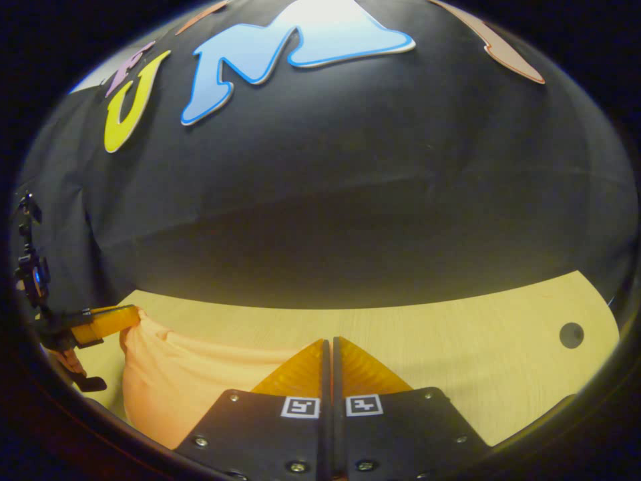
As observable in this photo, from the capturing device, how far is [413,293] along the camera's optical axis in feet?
0.840

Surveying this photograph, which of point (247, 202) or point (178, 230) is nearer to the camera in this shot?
point (247, 202)

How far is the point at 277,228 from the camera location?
262 millimetres

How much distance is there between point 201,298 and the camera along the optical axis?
1.201 feet

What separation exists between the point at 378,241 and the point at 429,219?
66 millimetres

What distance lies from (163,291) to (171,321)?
0.153 m

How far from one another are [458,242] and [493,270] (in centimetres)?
8.0

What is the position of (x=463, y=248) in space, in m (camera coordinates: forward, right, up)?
(0.216, 0.170, -0.010)

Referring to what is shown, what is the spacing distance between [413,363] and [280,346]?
0.164 m

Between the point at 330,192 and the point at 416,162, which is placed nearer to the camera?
the point at 416,162

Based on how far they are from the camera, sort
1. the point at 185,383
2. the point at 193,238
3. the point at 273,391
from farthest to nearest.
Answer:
1. the point at 193,238
2. the point at 185,383
3. the point at 273,391

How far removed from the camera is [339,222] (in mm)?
241

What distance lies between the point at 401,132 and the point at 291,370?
0.245m

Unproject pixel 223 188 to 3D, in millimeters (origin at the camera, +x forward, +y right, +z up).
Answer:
(260, -131, 79)

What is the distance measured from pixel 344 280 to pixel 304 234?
0.085 m

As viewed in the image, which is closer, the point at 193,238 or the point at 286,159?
the point at 286,159

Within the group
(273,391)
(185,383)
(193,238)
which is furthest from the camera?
(193,238)

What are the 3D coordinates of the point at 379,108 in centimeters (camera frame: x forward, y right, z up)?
(17.9, 6.0, 15.9)

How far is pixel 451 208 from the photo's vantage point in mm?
203

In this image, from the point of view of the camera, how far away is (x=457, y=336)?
0.189m

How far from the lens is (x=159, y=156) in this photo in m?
0.275

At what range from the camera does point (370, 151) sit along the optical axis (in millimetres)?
202

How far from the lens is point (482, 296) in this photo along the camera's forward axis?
23.4 cm
